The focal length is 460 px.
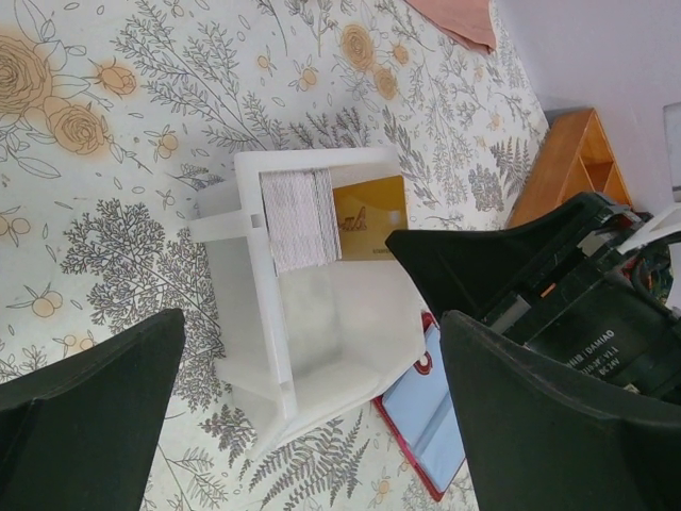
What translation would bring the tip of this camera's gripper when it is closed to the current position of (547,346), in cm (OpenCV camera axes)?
(10.5, 2.2, 6.7)

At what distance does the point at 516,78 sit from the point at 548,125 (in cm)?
12.3

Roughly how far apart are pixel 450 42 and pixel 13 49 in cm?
39.8

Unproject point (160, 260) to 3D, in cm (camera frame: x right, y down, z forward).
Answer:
(-11.1, 0.3, 27.5)

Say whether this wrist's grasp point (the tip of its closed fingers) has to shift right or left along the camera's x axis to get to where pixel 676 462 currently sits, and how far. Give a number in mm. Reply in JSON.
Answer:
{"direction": "right", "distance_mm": 48}

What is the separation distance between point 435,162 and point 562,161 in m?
0.21

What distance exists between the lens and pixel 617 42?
538 millimetres

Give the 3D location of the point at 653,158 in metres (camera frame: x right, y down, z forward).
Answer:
(0.414, -0.129, 0.620)

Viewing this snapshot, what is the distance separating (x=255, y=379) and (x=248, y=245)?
2.96 inches

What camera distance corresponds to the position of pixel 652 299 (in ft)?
0.69

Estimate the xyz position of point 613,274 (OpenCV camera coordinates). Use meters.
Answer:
(0.124, 0.009, 0.212)

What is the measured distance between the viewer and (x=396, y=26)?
1.398 feet

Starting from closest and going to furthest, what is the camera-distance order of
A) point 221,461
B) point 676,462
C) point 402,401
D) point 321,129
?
point 676,462
point 221,461
point 321,129
point 402,401

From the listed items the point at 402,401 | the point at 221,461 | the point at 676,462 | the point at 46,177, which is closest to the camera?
the point at 676,462

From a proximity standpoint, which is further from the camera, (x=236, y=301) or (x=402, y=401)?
(x=402, y=401)

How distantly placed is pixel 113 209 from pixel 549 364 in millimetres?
242

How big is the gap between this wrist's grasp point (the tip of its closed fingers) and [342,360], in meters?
0.23

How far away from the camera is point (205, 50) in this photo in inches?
11.77

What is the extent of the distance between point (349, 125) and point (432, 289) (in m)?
0.18

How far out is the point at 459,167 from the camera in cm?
48.4

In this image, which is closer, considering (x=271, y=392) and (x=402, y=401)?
(x=271, y=392)

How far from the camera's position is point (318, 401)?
0.30 m

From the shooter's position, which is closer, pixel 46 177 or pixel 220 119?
pixel 46 177

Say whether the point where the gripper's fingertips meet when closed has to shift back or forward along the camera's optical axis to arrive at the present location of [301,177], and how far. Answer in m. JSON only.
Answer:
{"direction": "forward", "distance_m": 0.105}

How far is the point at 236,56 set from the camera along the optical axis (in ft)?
1.03

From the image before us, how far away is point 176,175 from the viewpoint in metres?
0.28

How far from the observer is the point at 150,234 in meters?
0.27
